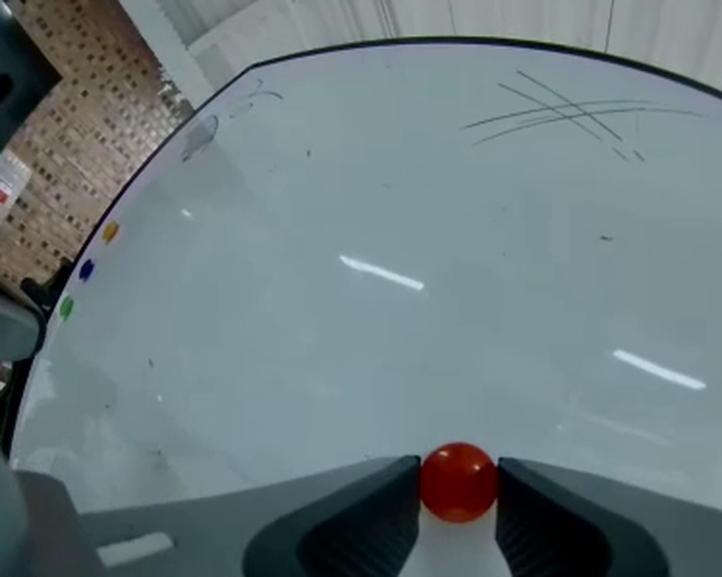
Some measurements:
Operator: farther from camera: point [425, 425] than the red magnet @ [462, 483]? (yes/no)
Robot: Yes
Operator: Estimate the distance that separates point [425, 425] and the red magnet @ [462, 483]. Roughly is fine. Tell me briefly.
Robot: It comes to 30mm.
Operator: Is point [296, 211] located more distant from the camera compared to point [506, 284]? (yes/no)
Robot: Yes
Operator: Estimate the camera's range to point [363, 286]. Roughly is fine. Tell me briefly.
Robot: Close to 165mm.
